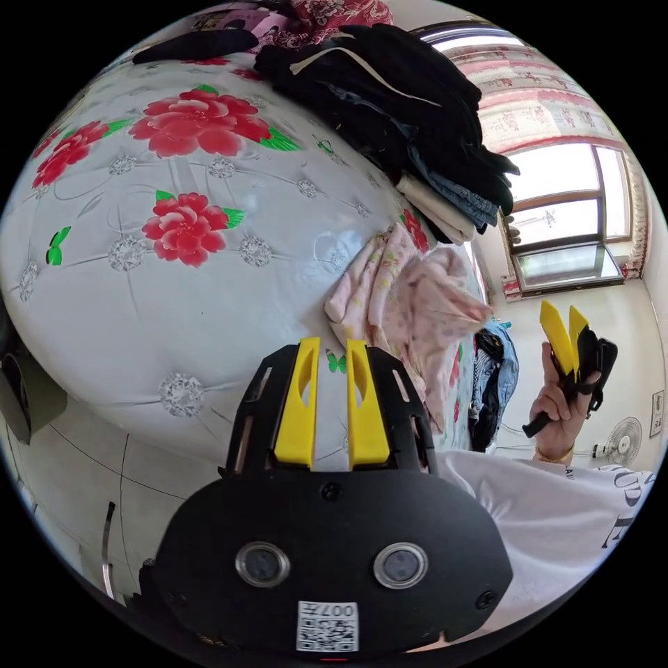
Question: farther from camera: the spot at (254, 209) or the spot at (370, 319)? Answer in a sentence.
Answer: For the spot at (254, 209) versus the spot at (370, 319), the deeper object is the spot at (370, 319).

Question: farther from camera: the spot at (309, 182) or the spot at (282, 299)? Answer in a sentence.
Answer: For the spot at (309, 182) versus the spot at (282, 299), the deeper object is the spot at (309, 182).

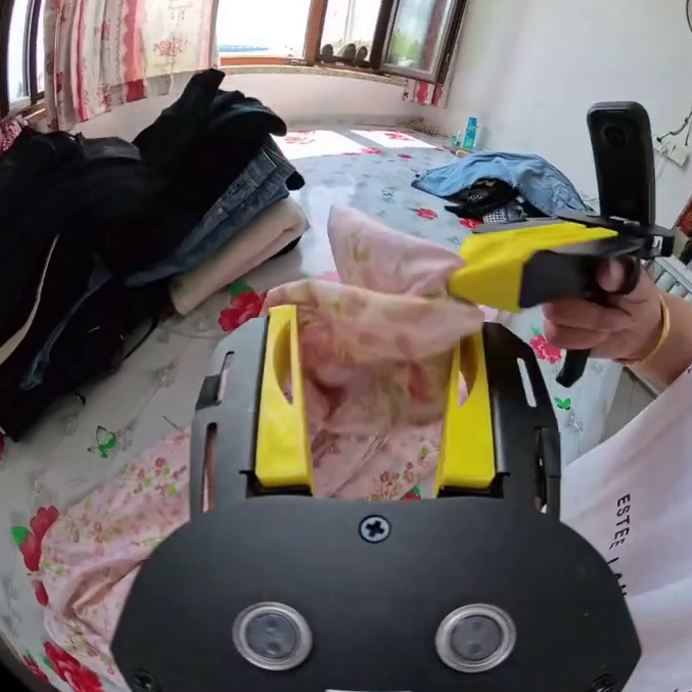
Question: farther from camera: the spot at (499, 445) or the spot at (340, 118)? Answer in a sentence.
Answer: For the spot at (499, 445) versus the spot at (340, 118), the deeper object is the spot at (340, 118).

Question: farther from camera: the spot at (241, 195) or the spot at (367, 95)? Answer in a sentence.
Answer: For the spot at (241, 195) versus the spot at (367, 95), the deeper object is the spot at (367, 95).

